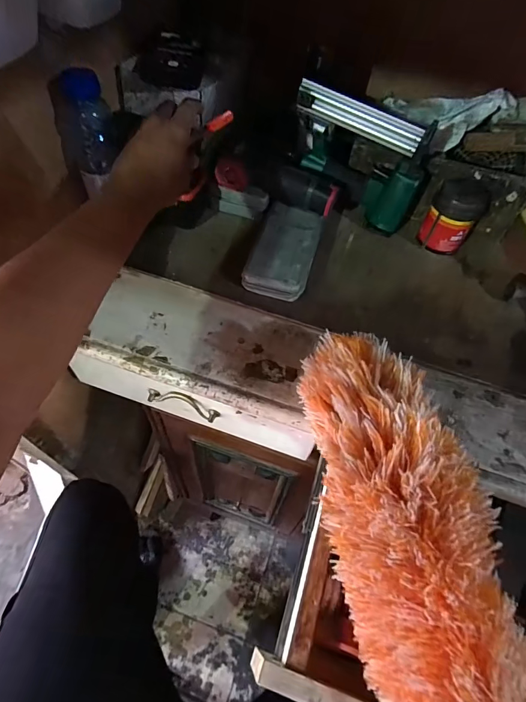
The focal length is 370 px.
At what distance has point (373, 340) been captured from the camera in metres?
0.414

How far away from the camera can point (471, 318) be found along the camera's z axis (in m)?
0.537

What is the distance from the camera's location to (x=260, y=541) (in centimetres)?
109.4

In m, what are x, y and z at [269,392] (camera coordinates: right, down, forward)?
(0.009, 0.051, 0.464)

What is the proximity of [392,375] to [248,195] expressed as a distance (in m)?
0.376

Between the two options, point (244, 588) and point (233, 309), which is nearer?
point (233, 309)

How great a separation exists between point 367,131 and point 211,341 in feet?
1.225

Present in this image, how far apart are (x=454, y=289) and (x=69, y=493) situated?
727 millimetres

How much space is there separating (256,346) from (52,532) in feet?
1.517

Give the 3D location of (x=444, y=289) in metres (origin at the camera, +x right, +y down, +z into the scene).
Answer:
(0.273, -0.093, 0.564)

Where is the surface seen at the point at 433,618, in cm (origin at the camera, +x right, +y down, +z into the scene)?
(13.2, 20.7, 29.0)

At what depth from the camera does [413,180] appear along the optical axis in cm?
54.0

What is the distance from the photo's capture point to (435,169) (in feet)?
1.911

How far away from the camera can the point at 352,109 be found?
0.529 metres

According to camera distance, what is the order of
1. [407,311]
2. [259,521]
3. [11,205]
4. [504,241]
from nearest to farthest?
[11,205] < [407,311] < [504,241] < [259,521]

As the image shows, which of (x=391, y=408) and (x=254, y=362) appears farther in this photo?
(x=254, y=362)

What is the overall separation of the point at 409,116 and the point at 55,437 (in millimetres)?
756

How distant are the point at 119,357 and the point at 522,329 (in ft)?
1.799

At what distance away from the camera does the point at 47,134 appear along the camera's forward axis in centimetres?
45.1

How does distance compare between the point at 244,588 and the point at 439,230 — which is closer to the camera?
the point at 439,230

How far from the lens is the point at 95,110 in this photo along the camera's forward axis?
17.55 inches

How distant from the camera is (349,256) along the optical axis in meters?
0.588

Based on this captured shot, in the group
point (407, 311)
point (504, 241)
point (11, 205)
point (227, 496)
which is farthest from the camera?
point (227, 496)
